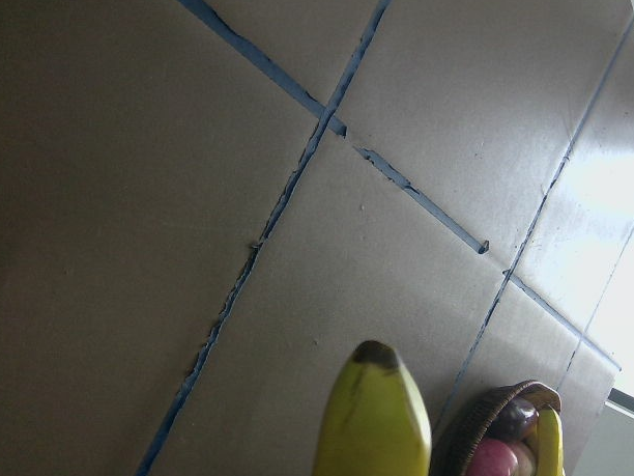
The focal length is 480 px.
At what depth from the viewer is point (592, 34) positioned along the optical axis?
0.595 meters

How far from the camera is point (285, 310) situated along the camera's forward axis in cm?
39.2

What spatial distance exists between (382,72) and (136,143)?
0.206 m

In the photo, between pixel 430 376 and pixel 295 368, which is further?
pixel 430 376

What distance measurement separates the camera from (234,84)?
30.7 centimetres

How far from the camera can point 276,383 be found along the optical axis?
409mm

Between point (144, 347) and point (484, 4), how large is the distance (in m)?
0.413

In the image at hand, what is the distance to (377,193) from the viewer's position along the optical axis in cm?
42.3

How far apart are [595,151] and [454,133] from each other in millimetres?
361

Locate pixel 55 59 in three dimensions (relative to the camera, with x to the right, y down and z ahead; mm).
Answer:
(-131, -89, 240)

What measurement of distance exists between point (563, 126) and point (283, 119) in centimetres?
43.9

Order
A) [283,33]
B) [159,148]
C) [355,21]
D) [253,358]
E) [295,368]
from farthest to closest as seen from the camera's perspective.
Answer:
[295,368], [253,358], [355,21], [283,33], [159,148]

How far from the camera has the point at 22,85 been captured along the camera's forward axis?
23.4 centimetres

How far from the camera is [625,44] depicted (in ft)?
2.183

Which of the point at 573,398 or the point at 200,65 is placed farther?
the point at 573,398

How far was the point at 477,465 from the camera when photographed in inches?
24.63

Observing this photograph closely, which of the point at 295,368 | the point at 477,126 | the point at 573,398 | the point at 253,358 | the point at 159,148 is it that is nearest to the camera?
the point at 159,148

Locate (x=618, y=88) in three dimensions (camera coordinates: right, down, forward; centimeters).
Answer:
(43.7, -21.6, 69.3)

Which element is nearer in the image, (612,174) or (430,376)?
(430,376)

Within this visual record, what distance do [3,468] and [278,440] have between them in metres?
0.217

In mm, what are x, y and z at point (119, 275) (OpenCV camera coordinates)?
(-120, 23, 294)

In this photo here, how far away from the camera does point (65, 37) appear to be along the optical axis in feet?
0.789

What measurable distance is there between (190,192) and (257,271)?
0.084 meters
